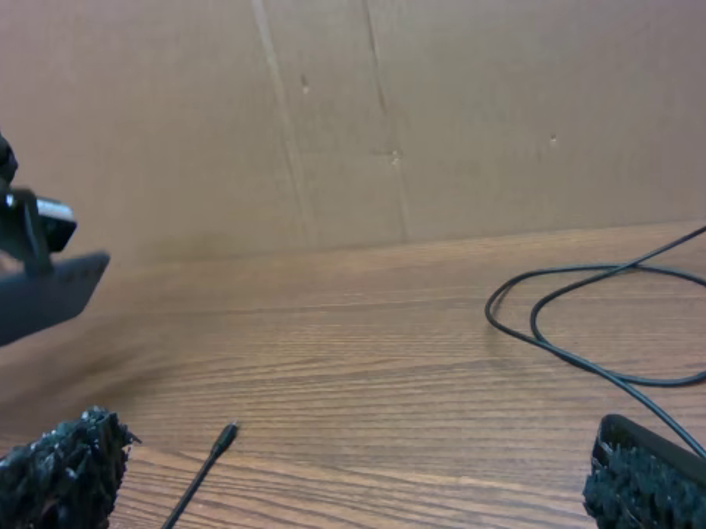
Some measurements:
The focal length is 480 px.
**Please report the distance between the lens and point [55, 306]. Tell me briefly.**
393 millimeters or so.

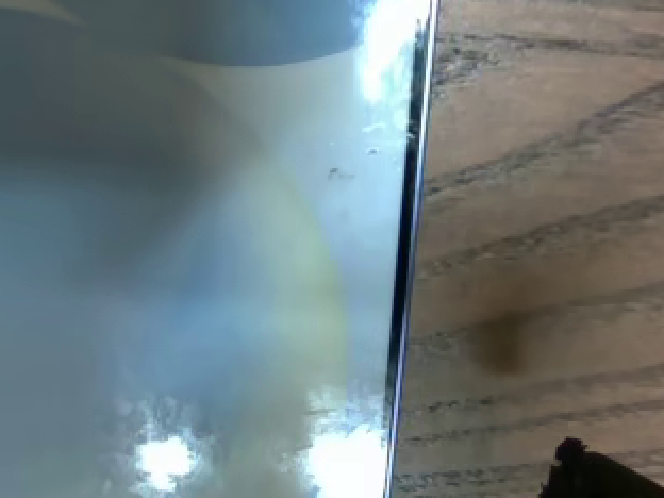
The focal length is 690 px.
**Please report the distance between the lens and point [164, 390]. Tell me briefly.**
100 millimeters or so.

